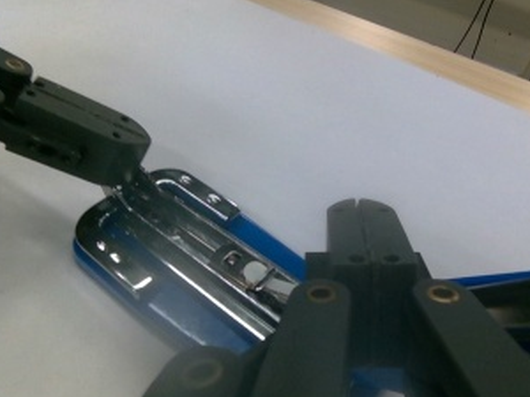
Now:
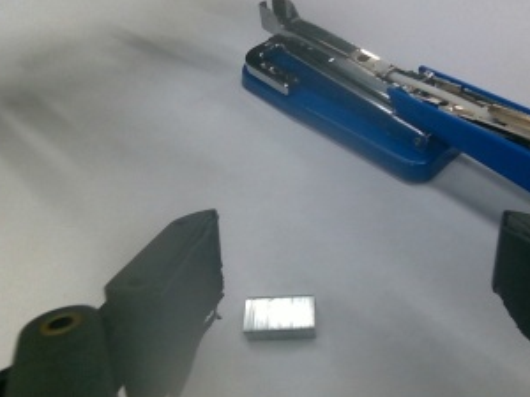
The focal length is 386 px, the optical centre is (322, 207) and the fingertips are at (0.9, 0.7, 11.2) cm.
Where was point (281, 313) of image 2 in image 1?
out of view
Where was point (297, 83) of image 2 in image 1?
[150, 283]
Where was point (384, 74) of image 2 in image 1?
[258, 287]
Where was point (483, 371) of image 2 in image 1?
out of view
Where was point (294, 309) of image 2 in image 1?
out of view
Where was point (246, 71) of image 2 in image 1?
[78, 248]
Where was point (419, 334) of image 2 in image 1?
out of view
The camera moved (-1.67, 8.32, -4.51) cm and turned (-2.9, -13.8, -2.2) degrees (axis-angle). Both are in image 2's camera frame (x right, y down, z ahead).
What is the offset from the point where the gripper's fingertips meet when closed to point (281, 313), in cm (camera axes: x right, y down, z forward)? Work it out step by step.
In image 1: out of view, so can't triangulate
Depth by eye: about 13.1 cm
Right of the camera = (x - centre x) * depth / focal length = (281 - 322) * 13.1 / 386 = -1.4 cm
Down from the camera = (y - centre y) * depth / focal length = (313 - 207) * 13.1 / 386 = 3.6 cm
Offset = (right, down, depth) - fingertips = (-1.4, 3.6, 13.1) - (0.9, 0.7, 11.2) = (-2.3, 2.9, 1.9) cm
If I closed now, would that point be between the fingertips? no
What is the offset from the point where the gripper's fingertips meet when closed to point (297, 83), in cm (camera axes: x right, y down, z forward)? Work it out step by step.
In image 1: (150, 283)
Lens distortion: small
With the camera's turn undone = (150, 283) rotated by (2.9, 13.8, 2.2) degrees = (251, 254)
Disparity in y = 254 - 83 = 171 px
Pixels from centre = 254 - 207 = 47 px
Depth = (focal length * move down - pixels from centre * move ahead) / disparity = (386 * 8.32 - 47 * (-4.51)) / 171 = (3211.52 - (-211.97)) / 171 = 3423.49 / 171 = 20.0 cm
Right of the camera = (x - centre x) * depth / focal length = (297 - 322) * 20.0 / 386 = -1.3 cm
Down from the camera = (y - centre y) * depth / focal length = (83 - 207) * 20.0 / 386 = -6.4 cm
Offset = (right, down, depth) - fingertips = (-1.3, -6.4, 20.0) - (0.9, 0.7, 11.2) = (-2.2, -7.1, 8.8) cm
If I closed now, would that point be between the fingertips? no
